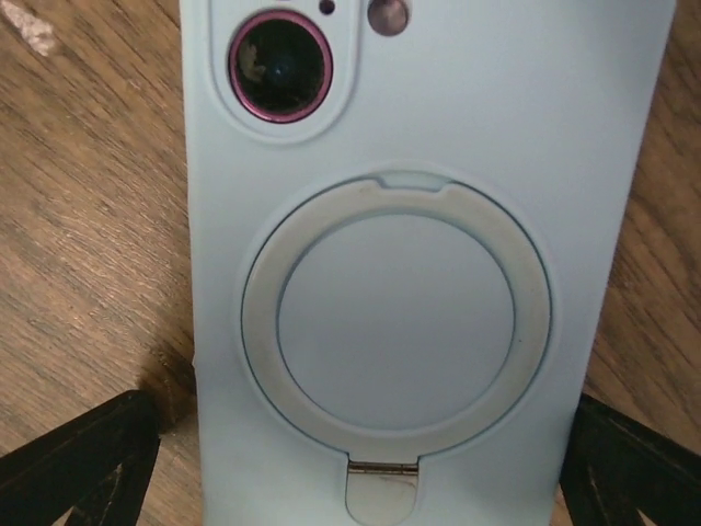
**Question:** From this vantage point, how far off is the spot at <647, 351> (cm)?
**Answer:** 9.3 cm

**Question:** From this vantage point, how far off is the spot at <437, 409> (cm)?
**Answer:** 8.3 cm

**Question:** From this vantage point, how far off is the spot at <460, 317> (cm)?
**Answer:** 7.8 cm

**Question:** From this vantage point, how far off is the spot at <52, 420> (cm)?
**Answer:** 9.7 cm

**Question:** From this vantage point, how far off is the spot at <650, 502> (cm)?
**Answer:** 6.5 cm

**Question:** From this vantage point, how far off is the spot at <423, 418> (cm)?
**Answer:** 8.3 cm

